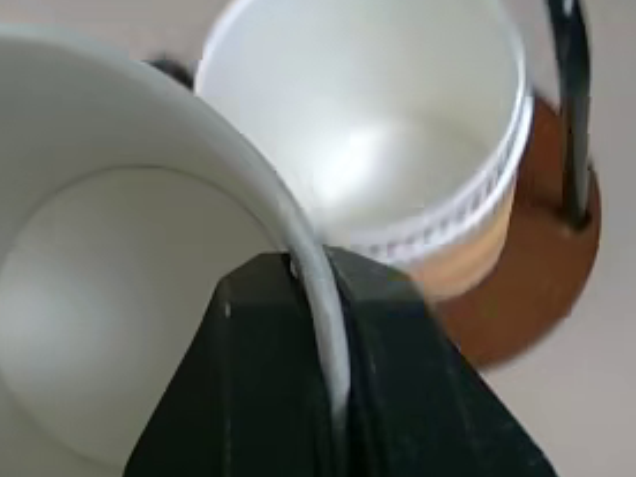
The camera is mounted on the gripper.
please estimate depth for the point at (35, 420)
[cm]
14 centimeters.

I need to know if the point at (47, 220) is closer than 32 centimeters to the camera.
Yes.

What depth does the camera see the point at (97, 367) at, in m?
0.14 meters.

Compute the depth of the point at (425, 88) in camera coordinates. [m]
0.25 meters.

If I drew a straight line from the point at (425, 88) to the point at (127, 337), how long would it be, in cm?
14 centimeters.

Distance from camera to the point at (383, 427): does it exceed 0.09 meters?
No.

